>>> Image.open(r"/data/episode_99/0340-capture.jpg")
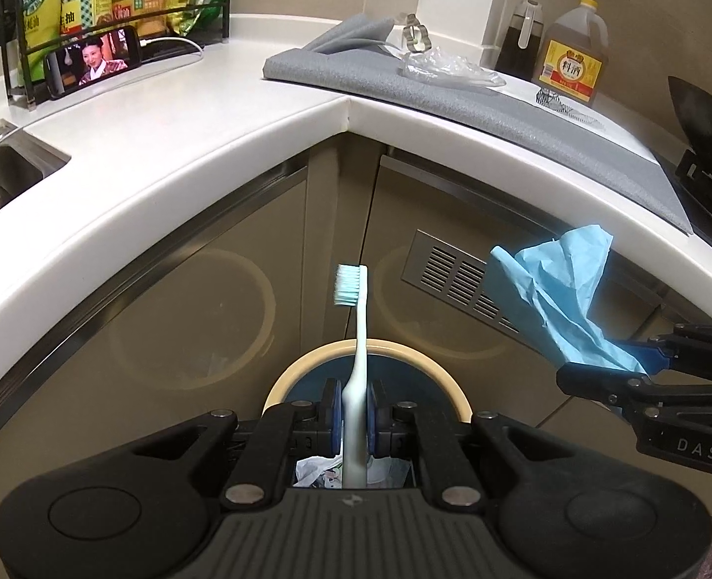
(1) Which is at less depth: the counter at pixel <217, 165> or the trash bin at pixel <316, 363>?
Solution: the counter
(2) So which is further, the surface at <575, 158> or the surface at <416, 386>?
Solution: the surface at <416, 386>
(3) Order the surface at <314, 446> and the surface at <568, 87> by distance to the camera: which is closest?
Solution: the surface at <314, 446>
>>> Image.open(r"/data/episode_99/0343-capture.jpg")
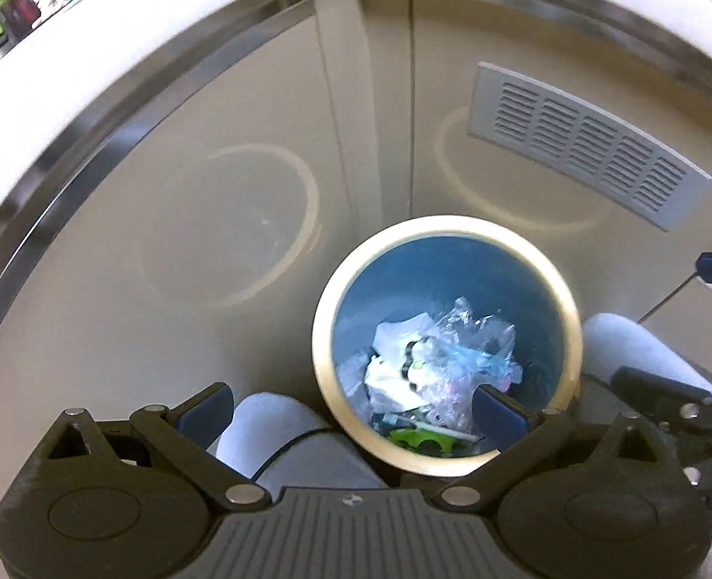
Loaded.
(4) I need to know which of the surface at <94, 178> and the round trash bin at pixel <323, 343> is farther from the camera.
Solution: the round trash bin at pixel <323, 343>
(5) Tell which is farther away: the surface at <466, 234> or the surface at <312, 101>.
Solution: the surface at <466, 234>
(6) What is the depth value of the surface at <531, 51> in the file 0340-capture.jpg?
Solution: 0.576 meters
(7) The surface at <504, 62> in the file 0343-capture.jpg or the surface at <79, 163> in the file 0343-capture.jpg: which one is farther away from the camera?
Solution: the surface at <504, 62> in the file 0343-capture.jpg
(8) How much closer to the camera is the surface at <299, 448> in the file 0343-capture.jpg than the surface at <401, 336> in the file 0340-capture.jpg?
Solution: 0.270 meters
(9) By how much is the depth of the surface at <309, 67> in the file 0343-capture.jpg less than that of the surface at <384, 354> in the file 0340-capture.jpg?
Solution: 0.281 meters
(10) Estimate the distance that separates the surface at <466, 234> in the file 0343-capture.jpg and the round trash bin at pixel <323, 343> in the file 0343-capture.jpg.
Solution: 0.204 meters
